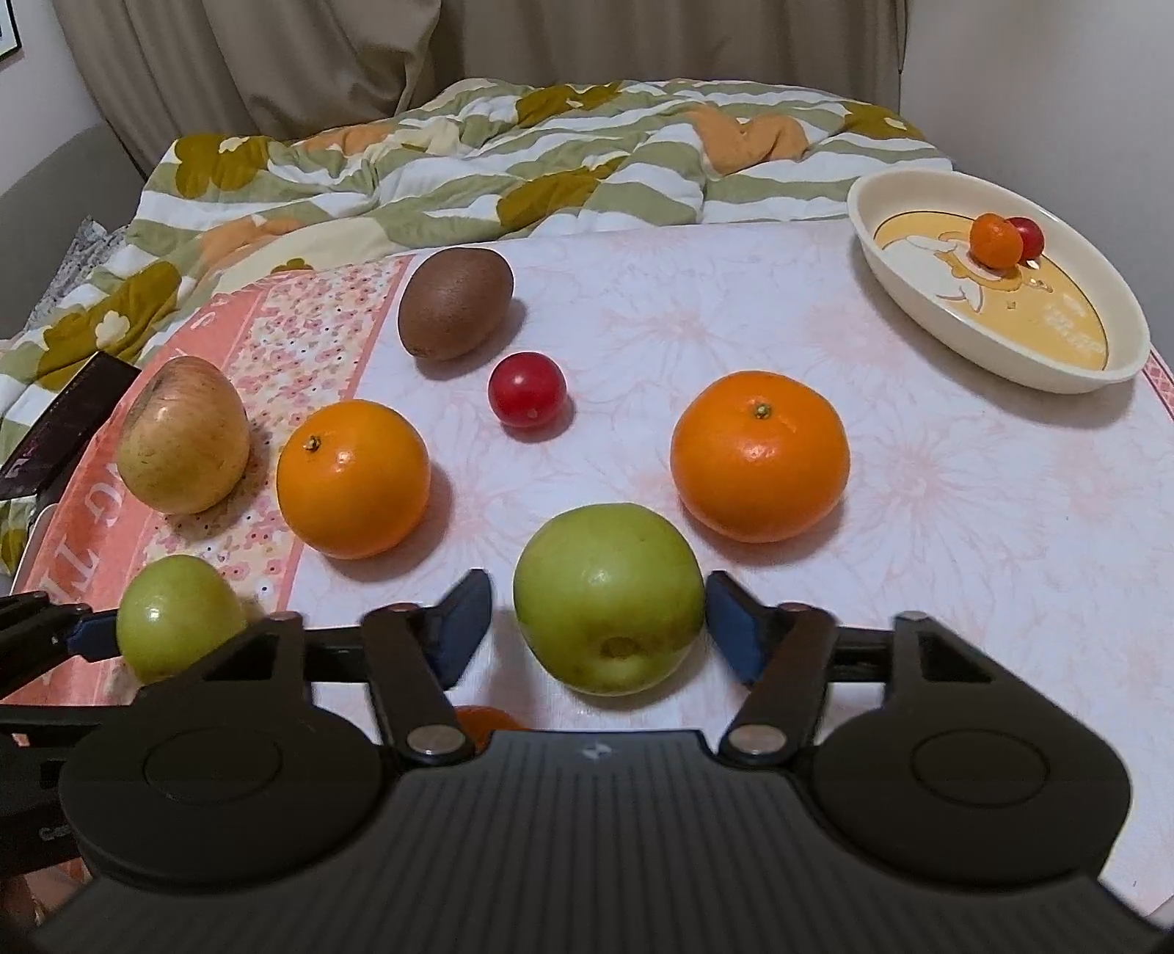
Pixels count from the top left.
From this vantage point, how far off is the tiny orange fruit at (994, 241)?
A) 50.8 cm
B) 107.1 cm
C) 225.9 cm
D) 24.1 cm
D
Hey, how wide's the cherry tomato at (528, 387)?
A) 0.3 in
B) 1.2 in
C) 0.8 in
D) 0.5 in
B
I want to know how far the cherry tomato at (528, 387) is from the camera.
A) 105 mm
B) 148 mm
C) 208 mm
C
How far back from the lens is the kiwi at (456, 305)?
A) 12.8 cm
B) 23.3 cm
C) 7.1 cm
B
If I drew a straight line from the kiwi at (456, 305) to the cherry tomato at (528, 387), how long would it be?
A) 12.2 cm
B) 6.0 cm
B
